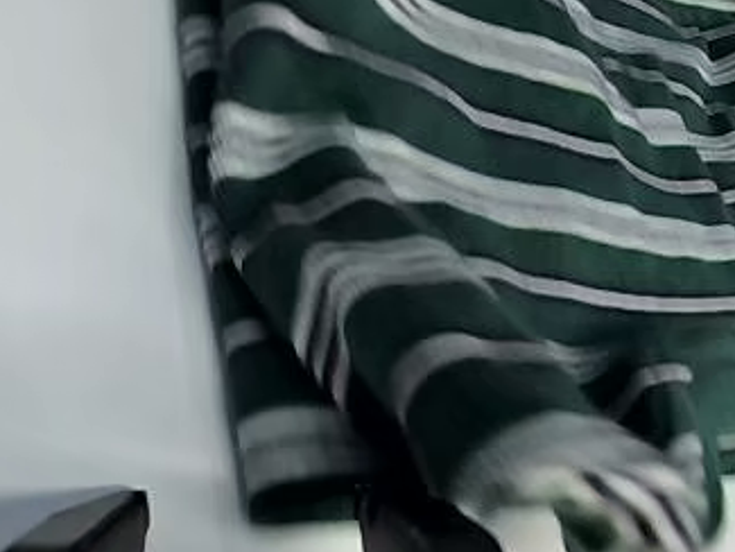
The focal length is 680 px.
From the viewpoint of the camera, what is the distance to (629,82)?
25.9 cm

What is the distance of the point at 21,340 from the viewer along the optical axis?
108 mm

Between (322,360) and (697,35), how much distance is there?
253mm

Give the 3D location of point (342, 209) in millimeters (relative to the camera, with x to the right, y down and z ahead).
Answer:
(-5, -12, 132)

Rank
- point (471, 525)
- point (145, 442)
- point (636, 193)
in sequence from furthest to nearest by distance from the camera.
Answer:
1. point (636, 193)
2. point (145, 442)
3. point (471, 525)

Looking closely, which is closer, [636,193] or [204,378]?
[204,378]

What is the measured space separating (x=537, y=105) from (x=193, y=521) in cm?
14.5

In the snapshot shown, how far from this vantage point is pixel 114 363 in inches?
4.54

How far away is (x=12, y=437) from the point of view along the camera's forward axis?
10.0 centimetres

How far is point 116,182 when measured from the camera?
0.133 meters

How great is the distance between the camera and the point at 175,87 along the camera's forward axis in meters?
0.153

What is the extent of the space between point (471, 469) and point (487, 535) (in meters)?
0.014

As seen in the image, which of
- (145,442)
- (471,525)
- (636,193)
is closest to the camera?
(471,525)

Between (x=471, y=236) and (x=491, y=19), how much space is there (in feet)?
0.214

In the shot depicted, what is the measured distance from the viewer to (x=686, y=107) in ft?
0.913

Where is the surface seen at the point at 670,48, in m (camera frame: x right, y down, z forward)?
(0.109, -0.080, 0.291)

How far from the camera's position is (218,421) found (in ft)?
0.397

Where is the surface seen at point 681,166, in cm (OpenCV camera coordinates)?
(10.2, -3.4, 25.4)

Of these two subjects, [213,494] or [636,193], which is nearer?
[213,494]

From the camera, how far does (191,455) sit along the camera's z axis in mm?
115

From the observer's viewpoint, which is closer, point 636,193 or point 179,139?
point 179,139

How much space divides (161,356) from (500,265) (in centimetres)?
8.7

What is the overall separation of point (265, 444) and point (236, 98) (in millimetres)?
69
